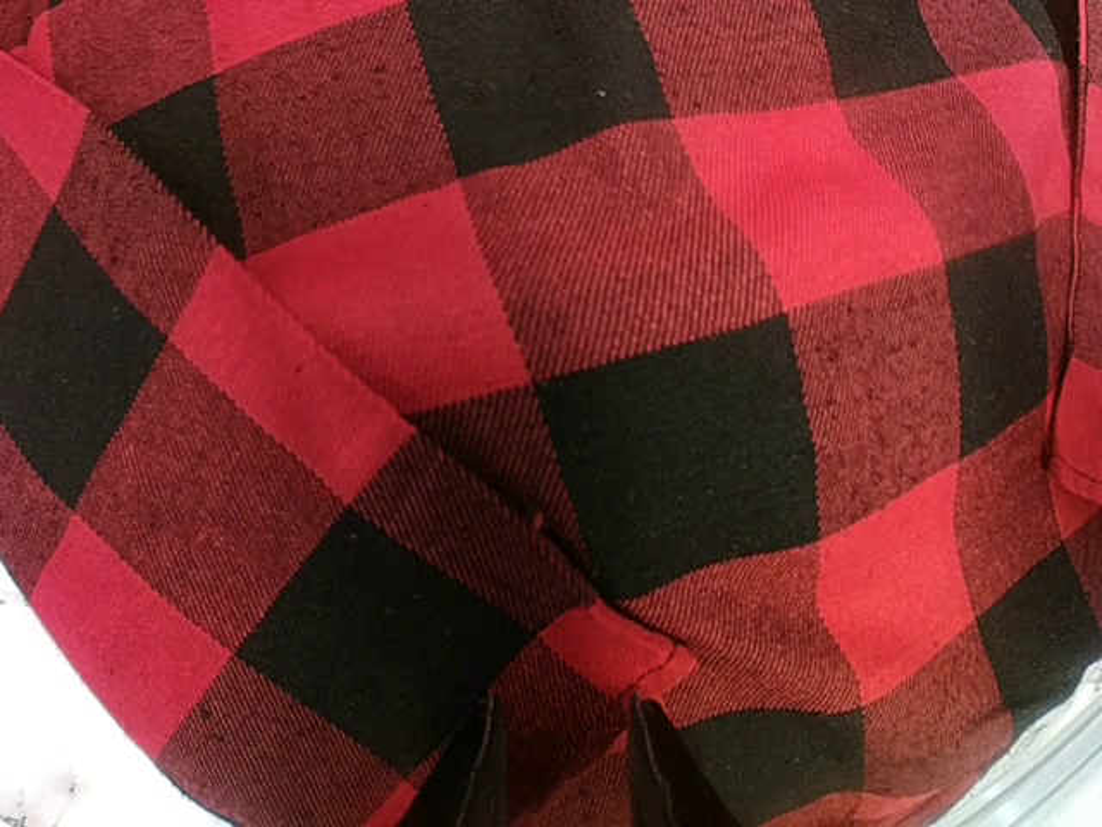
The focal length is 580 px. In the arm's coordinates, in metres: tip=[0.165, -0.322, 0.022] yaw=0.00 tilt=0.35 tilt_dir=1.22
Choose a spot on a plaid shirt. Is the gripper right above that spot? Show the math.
Plaid shirt: at (563, 360)
Spot straight below the gripper: (566, 723)
Error right in the image ≈ 0.000 m
Error up in the image ≈ 0.063 m
Image right, in the arm's axes = (cos(yaw), sin(yaw)) = (cos(0.00), sin(0.00)) = (1.000, 0.000)
Image up, in the arm's axes = (-sin(yaw), cos(yaw)) = (0.000, 1.000)
Move = error right × image right + error up × image up = 0.000 × (1.000, 0.000) + 0.063 × (0.000, 1.000) = (0.000, 0.063) m
Goal = tip + move = (0.165, -0.322) + (0.000, 0.063) = (0.165, -0.259) m
Length of the move = √(0.000² + 0.063²) = 0.063 m
Lined up (within 0.02 m)? 0.063 ≥ 0.02, so no
